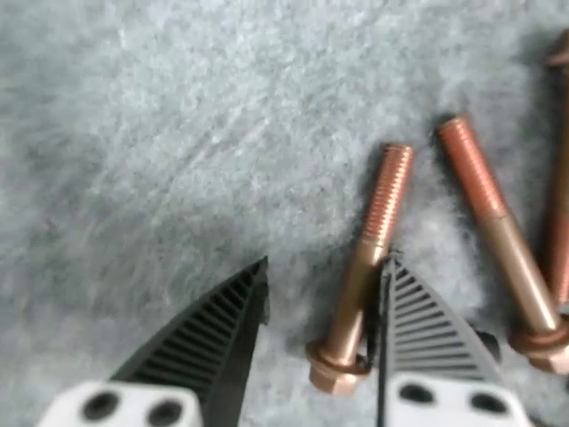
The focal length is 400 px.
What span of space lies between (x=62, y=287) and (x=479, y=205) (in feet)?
0.455

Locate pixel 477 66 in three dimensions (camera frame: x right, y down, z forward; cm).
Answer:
(5.4, -4.1, 11.2)

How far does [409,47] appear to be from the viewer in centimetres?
11.3

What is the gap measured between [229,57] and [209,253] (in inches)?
2.42

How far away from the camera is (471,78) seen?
4.43 inches

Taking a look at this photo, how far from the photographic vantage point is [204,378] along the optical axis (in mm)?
85

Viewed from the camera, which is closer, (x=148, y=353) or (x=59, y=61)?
(x=148, y=353)

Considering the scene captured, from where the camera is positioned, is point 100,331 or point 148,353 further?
point 100,331

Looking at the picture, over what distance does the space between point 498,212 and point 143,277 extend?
11.3 cm

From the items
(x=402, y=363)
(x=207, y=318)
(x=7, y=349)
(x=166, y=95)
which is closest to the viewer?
(x=402, y=363)

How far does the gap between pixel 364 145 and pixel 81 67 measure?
0.302 ft

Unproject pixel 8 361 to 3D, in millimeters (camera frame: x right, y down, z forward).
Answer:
(-103, 55, 149)

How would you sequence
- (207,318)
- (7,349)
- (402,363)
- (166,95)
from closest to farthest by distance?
(402,363) → (207,318) → (166,95) → (7,349)

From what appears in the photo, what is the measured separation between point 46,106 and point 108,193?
0.034 m

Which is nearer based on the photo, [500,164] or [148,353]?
[148,353]

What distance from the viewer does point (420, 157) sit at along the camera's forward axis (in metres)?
0.118

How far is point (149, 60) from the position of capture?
12.4cm

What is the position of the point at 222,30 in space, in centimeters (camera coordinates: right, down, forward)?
(-1.8, -5.4, 12.0)

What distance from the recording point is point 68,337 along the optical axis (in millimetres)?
144

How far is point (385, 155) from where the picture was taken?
116 mm

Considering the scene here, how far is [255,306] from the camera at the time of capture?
116 millimetres

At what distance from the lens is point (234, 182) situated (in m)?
0.127

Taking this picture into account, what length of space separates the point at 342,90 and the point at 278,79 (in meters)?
0.019
